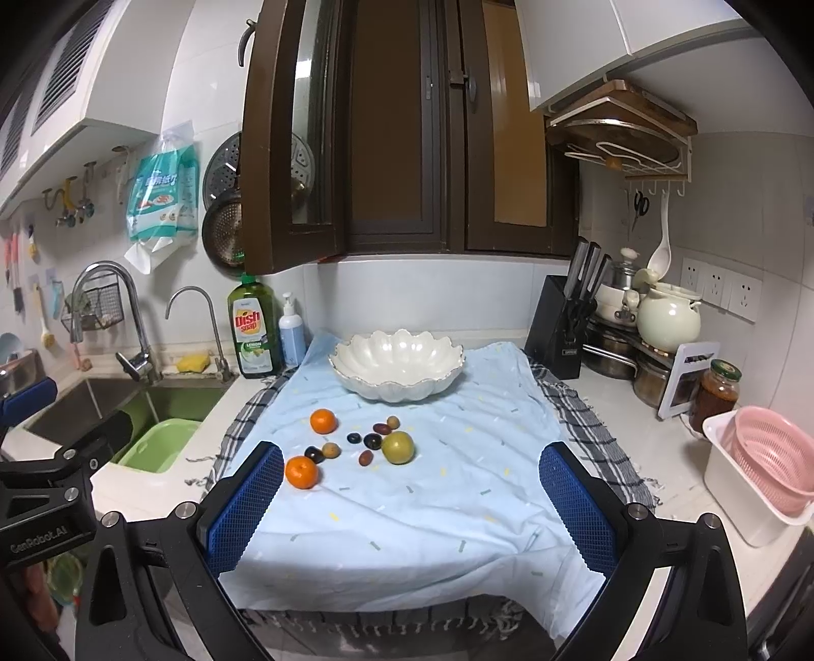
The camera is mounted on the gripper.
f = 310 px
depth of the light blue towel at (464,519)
33.2 cm

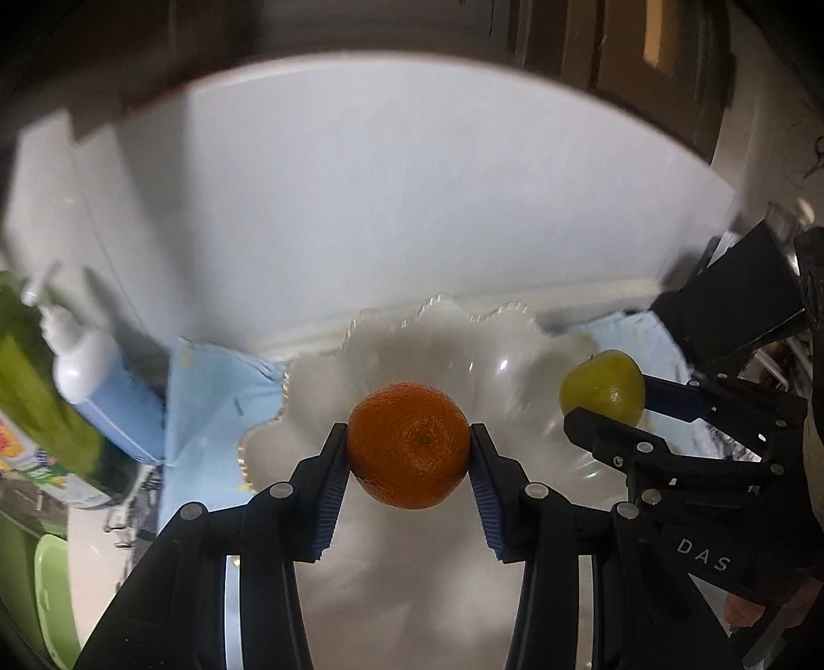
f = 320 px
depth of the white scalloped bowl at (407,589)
15.7 cm

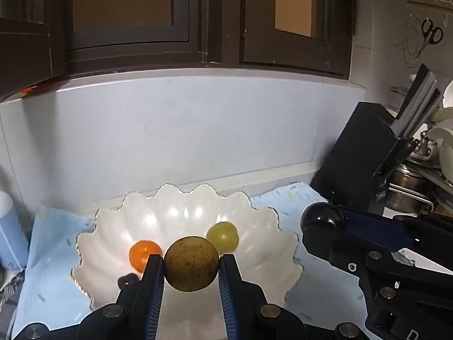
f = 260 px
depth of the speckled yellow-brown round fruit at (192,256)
11.4 cm

